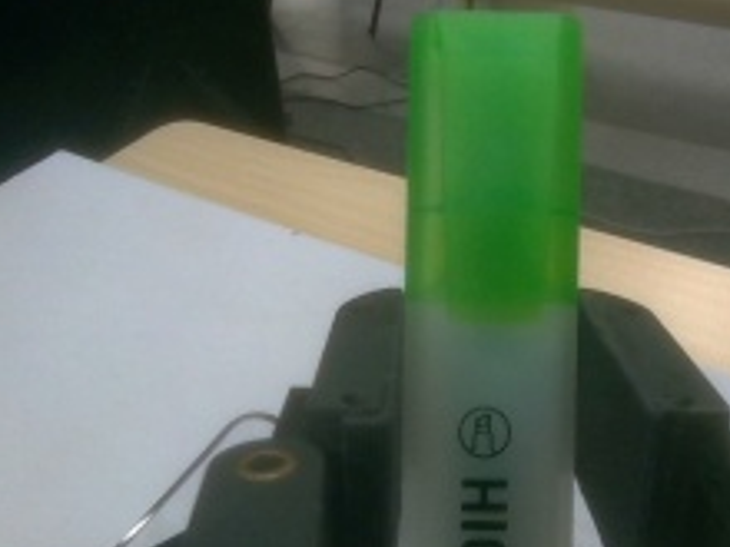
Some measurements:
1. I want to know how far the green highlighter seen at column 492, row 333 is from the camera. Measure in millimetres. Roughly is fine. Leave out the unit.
80
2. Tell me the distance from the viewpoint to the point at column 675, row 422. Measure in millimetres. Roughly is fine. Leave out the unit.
65
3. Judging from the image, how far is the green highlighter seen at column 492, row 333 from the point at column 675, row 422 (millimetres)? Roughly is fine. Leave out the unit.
22
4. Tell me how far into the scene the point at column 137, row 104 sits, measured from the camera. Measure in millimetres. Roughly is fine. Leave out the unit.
1160
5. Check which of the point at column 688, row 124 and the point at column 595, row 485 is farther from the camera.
point at column 688, row 124
